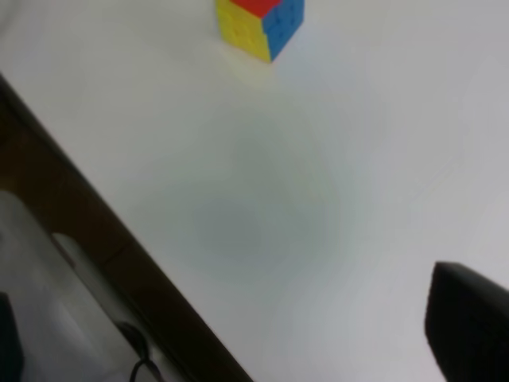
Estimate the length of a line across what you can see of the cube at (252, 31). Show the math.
Physical size ≈ 6.4 cm
Edge pixels: (220, 31), (295, 31)
Size in pixels = 295 − 220 = 75 px
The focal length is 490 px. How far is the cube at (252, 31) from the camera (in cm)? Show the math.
Distance = focal length × physical size ÷ size in pixels = 490 × 6.4 ÷ 75 = 41.8 cm
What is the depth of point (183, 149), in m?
0.40
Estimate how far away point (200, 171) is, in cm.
38.7
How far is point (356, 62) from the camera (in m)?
0.42
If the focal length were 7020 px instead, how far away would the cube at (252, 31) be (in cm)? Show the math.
Distance = focal length × physical size ÷ size in pixels = 7020 × 6.4 ÷ 75 = 599.0 cm
